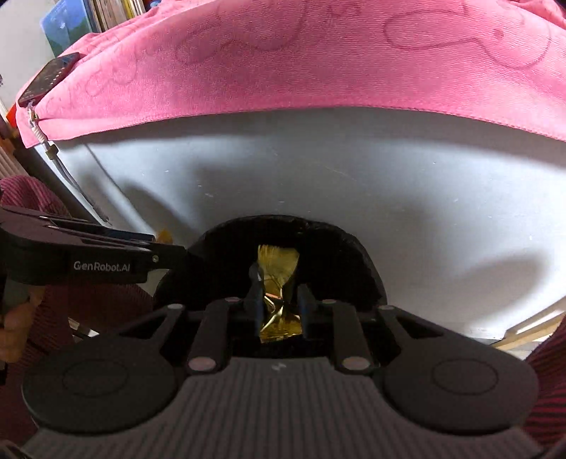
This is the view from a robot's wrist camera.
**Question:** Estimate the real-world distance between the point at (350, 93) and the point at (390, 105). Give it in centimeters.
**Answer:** Roughly 2.4 centimeters

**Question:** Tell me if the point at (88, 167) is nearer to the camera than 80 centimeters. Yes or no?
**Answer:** Yes

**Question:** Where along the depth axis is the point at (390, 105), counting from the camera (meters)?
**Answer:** Roughly 0.129 meters

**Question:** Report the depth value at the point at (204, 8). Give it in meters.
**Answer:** Roughly 0.122 meters

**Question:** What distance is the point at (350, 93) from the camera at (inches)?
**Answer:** Roughly 5.3 inches

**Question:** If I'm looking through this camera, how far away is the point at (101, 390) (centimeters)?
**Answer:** Roughly 3.9 centimeters

